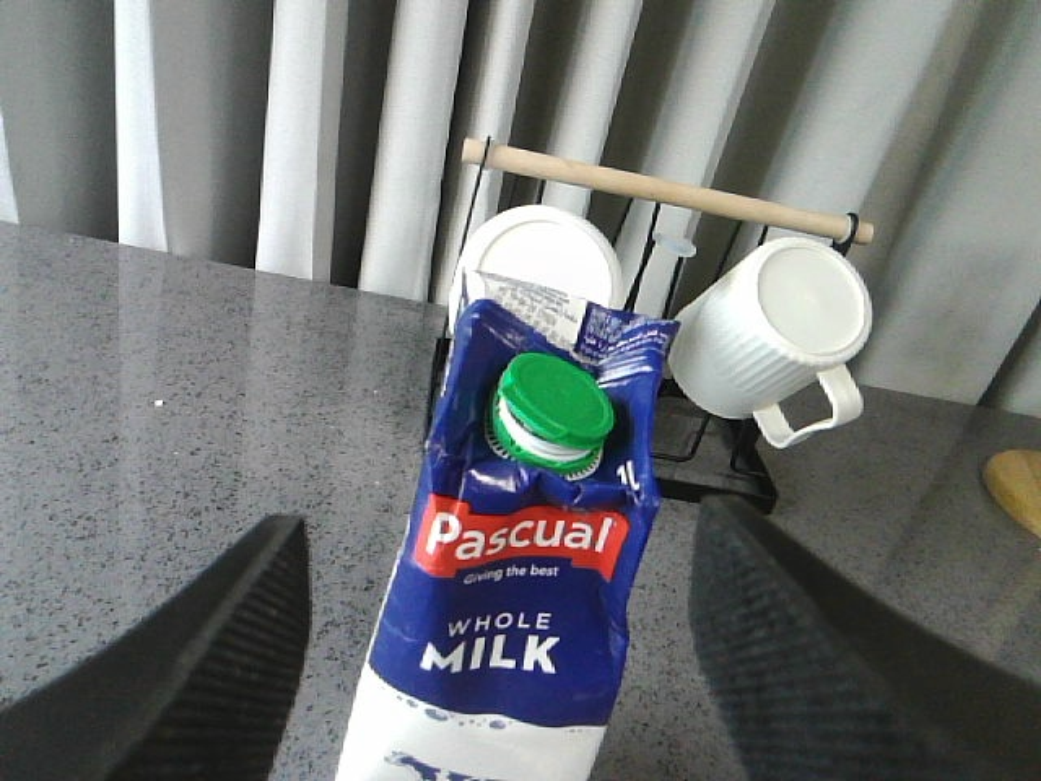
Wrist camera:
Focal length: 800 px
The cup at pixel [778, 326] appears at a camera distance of 416 millimeters.
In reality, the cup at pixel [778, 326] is 116 millimeters wide.
